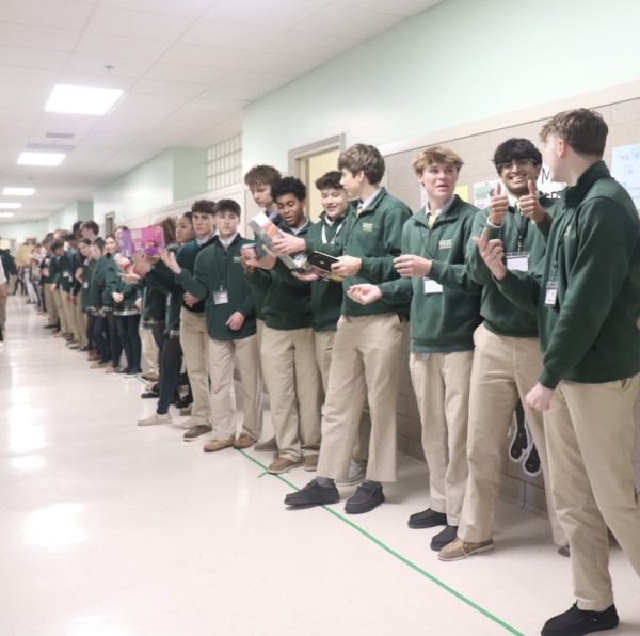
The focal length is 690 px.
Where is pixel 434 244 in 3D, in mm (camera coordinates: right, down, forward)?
(507, -323, 3033)

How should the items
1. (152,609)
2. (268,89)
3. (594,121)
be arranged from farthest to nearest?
(268,89) > (152,609) > (594,121)

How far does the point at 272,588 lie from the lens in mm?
2588

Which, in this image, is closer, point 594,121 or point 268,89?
point 594,121

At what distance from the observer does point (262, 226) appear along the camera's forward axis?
3270 mm

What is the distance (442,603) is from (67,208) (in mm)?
20361

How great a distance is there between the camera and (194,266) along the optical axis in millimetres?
4691

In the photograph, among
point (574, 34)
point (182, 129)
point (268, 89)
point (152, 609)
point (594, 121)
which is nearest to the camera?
point (594, 121)

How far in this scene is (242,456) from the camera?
4.32 meters

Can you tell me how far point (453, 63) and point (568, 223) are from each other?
269 centimetres

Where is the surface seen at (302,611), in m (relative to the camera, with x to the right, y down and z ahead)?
(-0.06, 1.03, 2.41)

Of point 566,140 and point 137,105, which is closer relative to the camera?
point 566,140

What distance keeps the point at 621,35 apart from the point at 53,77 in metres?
5.02

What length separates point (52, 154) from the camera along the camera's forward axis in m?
10.8

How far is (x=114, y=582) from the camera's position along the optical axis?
8.71ft

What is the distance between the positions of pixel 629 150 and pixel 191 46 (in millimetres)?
3700

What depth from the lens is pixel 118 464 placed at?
4.21 metres

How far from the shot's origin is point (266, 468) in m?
4.04

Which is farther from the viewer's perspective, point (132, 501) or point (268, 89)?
point (268, 89)

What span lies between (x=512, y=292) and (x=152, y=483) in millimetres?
2403

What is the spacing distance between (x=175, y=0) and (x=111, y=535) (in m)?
3.28

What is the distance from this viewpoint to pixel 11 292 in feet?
76.2

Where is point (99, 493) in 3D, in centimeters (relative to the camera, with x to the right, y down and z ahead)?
(-118, 94, 368)
